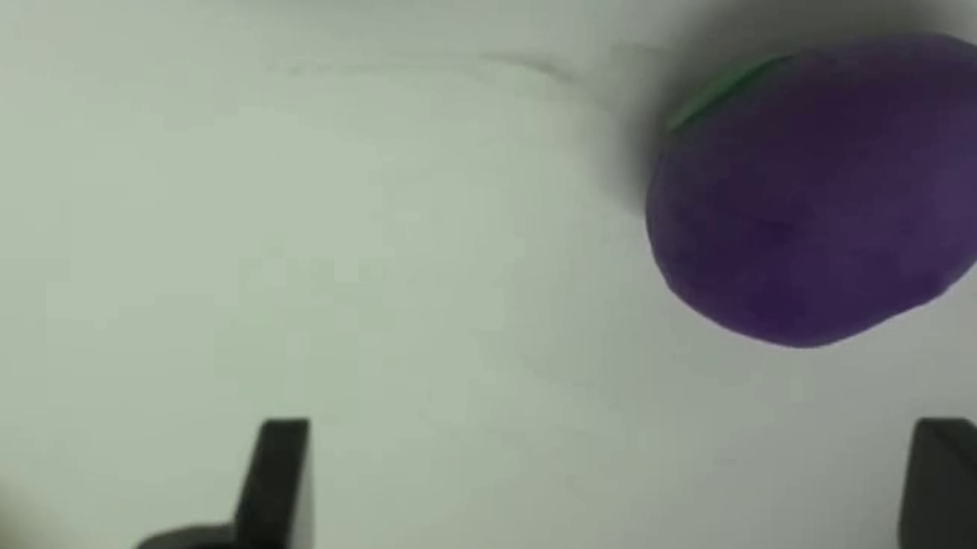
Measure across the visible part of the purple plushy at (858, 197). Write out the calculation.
True size: about 6.2 cm
Edges: (795, 55), (909, 310)
Size in pixels = sqrt((909 - 795)^2 + (310 - 55)^2) = 279 px
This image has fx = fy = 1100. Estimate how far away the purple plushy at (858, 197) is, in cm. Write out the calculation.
Distance = focal length * true size / size in pixels = 1100 * 6.2 / 279 = 24.4 cm
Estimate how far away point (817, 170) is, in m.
0.23
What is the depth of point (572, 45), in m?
0.27
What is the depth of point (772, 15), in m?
0.27
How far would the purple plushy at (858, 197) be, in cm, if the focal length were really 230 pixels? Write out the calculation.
Distance = focal length * true size / size in pixels = 230 * 6.2 / 279 = 5.1 cm
